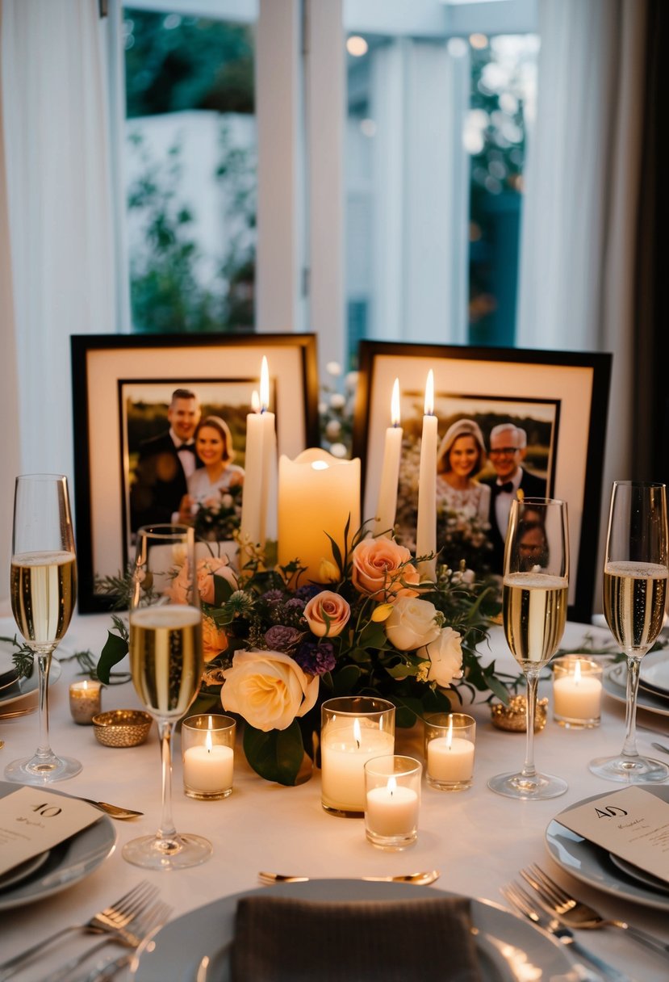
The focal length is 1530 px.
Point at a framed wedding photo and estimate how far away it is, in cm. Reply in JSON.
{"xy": [516, 417], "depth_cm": 158.2}
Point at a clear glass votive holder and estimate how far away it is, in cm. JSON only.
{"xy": [352, 749], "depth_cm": 108.2}
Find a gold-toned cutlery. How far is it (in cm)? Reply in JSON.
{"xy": [372, 879], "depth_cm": 94.0}
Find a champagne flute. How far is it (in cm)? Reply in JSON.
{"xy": [167, 669], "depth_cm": 97.6}
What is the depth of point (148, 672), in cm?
97.7
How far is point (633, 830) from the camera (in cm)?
98.9
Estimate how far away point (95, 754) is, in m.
1.174
